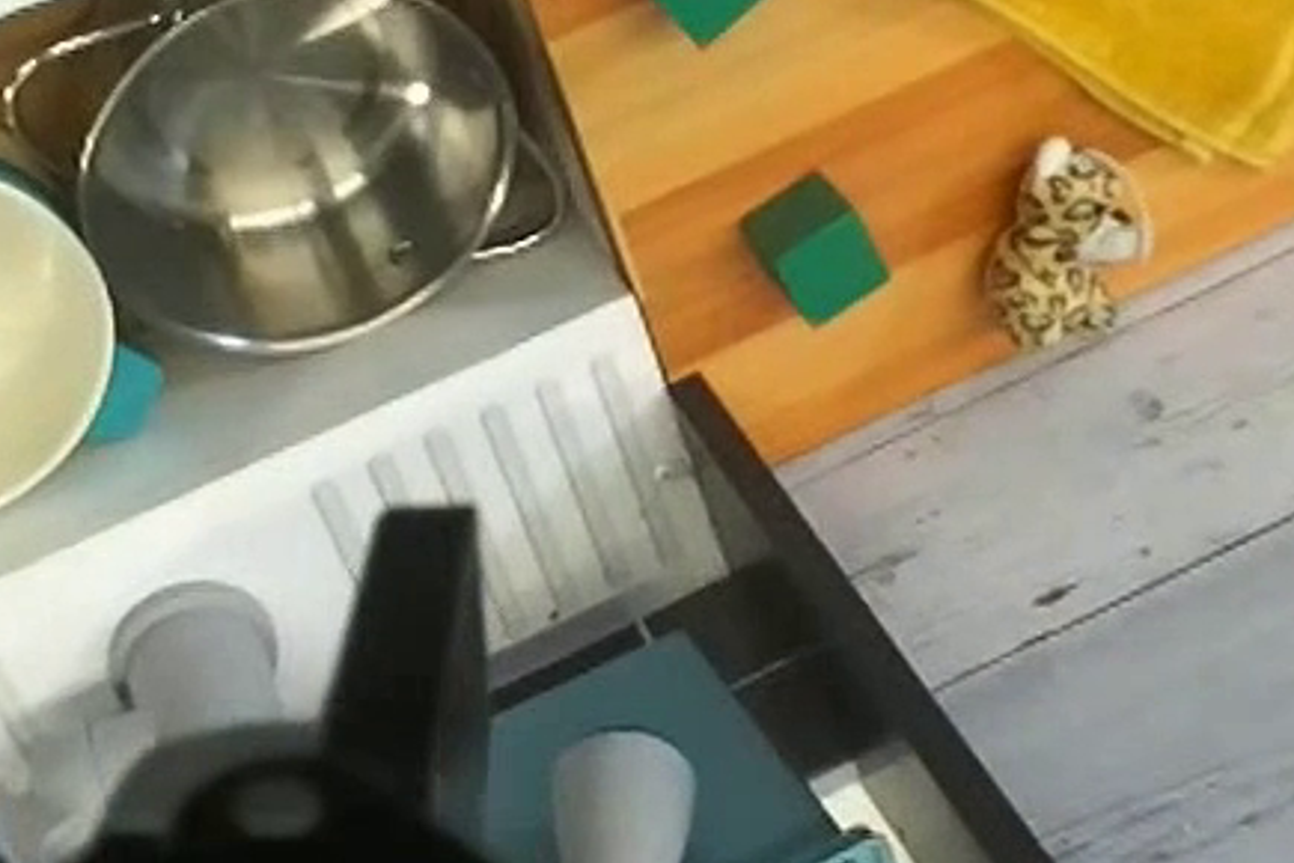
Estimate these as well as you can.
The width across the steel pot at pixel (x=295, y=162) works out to 5.0 inches.
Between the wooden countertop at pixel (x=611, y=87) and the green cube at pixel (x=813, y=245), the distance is 3.1 inches.
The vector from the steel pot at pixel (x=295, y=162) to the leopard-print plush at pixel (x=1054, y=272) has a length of 9.3 inches.
